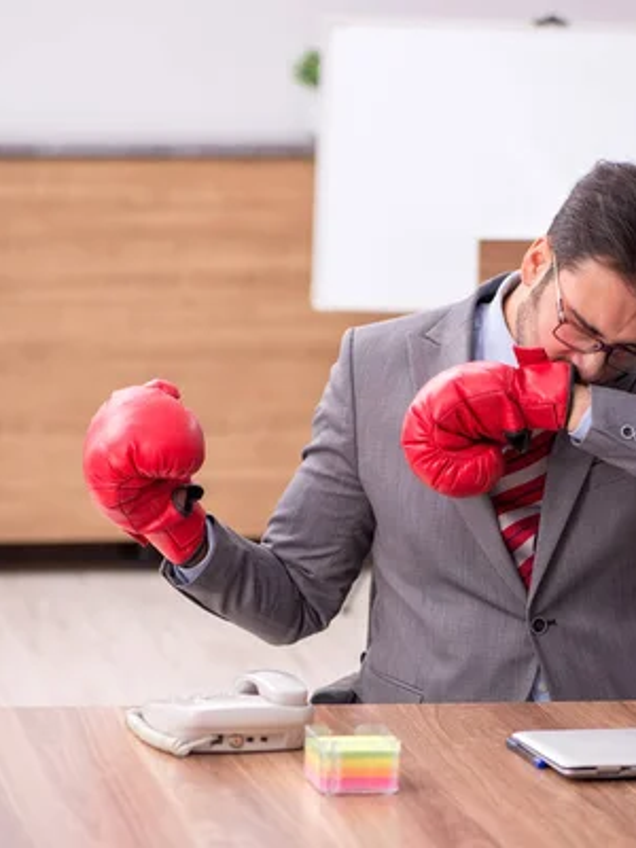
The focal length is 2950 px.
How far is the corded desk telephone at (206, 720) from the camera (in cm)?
321.9
